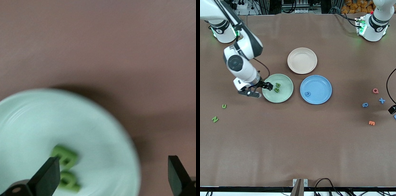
How much does the wrist need to advance for the fingertips to be even with the green plate @ (30, 119)? No need to be exact. Answer: 6 centimeters.
Is the green plate @ (30, 119) to the gripper's left or to its right? Answer: Left.
Up or down, and how much, to bring the fingers in line with the green plate @ (30, 119) in the wrist camera picture? No need to be exact. Answer: Up by 2 centimeters.
